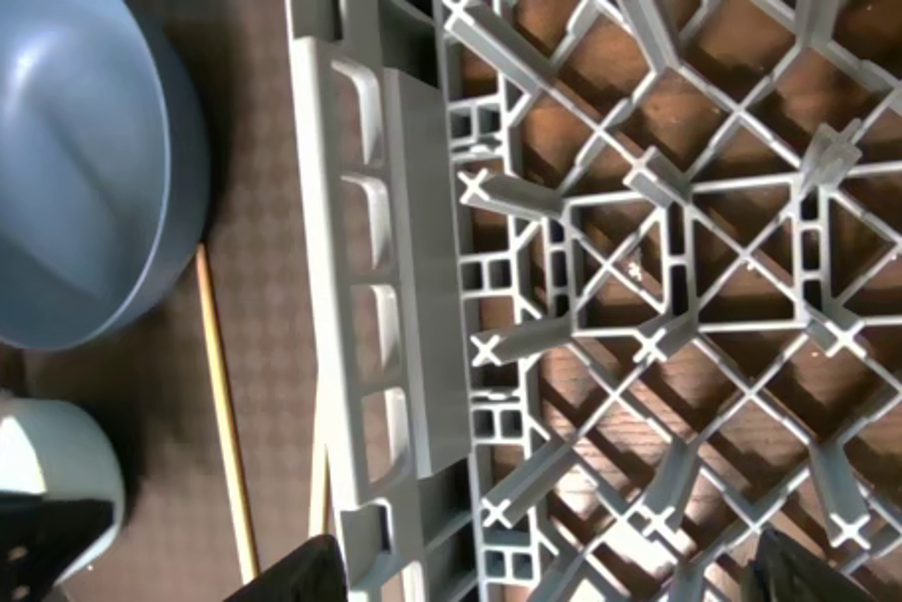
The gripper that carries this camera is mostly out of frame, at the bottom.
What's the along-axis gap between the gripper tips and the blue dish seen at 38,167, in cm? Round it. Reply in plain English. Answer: The approach-axis offset between the TCP and the blue dish seen at 38,167 is 32 centimetres.
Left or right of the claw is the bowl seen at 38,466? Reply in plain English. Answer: Compared with the jaws, the bowl seen at 38,466 is off to the left.
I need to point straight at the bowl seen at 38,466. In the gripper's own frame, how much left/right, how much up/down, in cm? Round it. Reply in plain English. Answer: To center the bowl seen at 38,466 on the tool axis, the gripper moves 26 centimetres to the left and 12 centimetres down.
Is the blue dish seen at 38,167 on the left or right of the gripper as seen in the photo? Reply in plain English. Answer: In the photo, the blue dish seen at 38,167 is found to the left of the gripper.
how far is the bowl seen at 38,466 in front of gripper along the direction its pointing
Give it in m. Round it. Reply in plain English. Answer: The gripper's remaining advance to be level with the bowl seen at 38,466 is 0.21 metres.
